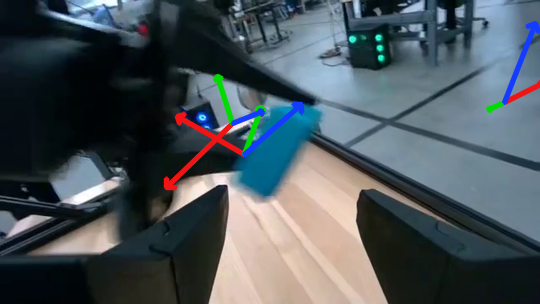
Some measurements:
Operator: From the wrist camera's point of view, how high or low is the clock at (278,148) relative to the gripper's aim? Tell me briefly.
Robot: 2.1 cm up.
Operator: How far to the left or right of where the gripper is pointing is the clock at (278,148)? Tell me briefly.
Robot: Roughly 0.7 cm to the left for the clock at (278,148).
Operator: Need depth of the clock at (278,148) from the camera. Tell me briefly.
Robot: Maybe 10.1 cm.
